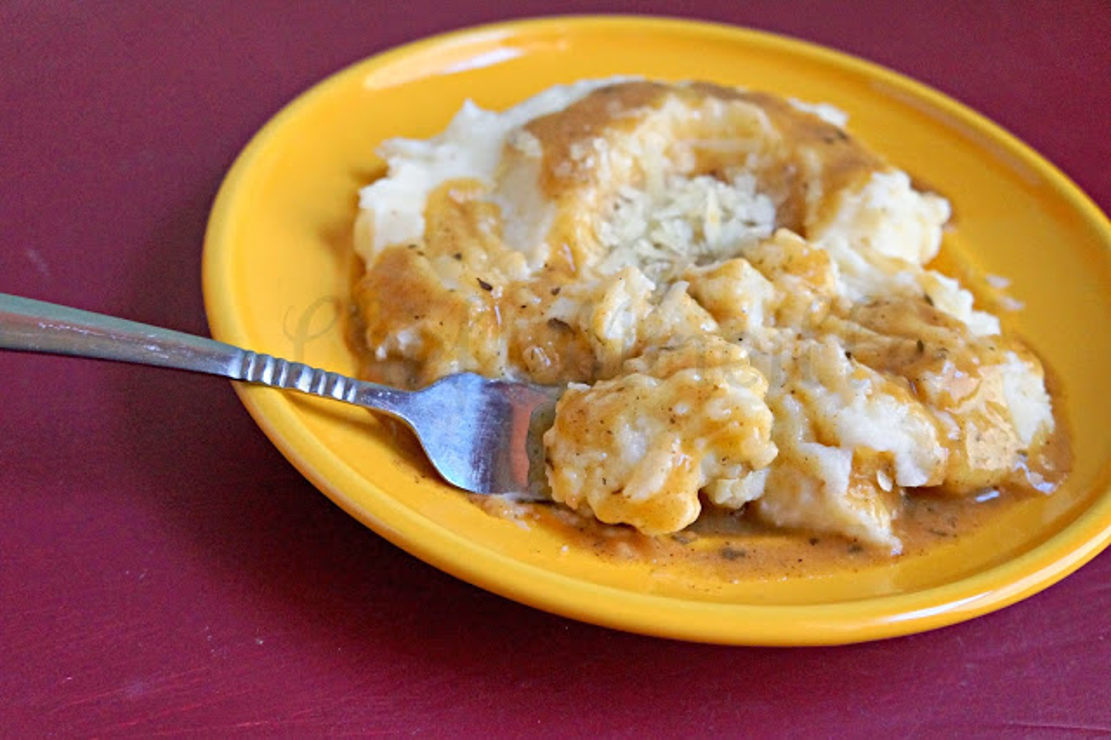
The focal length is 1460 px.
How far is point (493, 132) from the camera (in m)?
0.31
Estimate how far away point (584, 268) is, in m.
0.29
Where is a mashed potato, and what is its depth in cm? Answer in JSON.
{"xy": [700, 304], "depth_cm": 27.1}
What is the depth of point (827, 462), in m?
0.25
